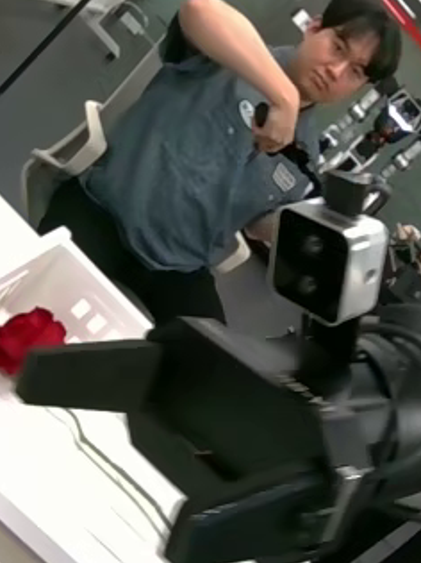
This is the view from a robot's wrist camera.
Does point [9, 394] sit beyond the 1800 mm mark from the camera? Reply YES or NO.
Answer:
NO
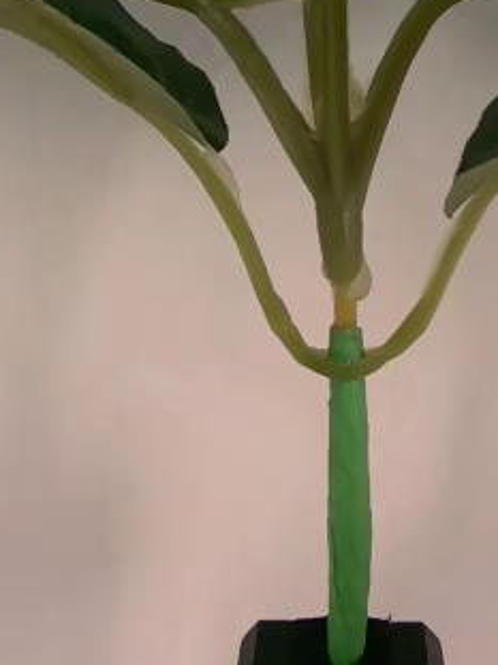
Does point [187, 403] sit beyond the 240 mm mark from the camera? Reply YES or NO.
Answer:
NO
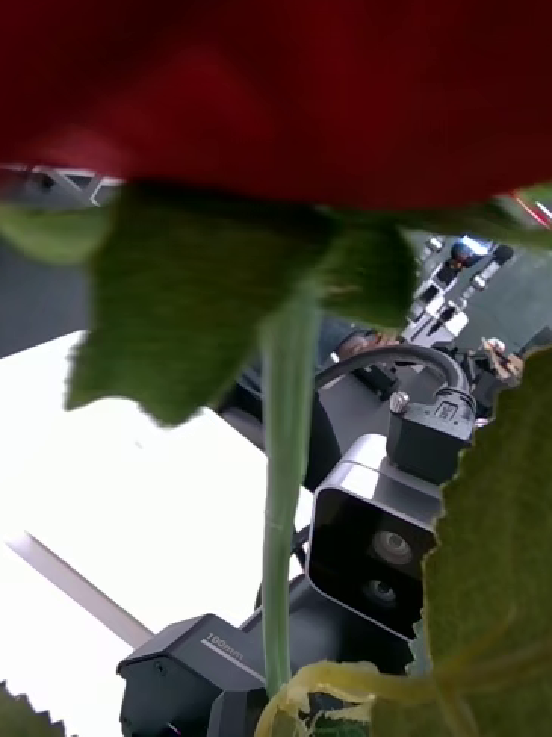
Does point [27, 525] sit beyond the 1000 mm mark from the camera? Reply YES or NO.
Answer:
NO
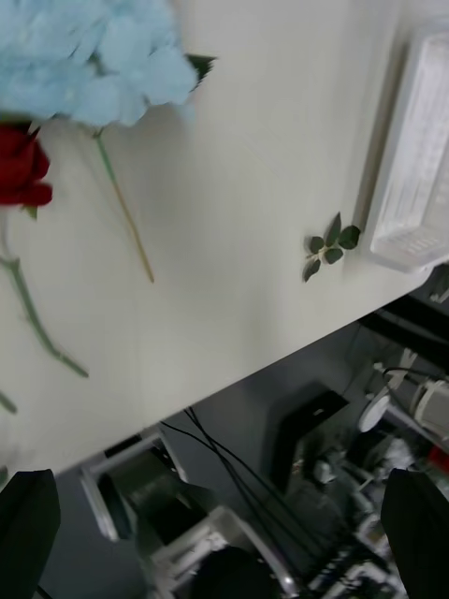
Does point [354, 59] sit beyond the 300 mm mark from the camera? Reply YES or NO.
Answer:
YES
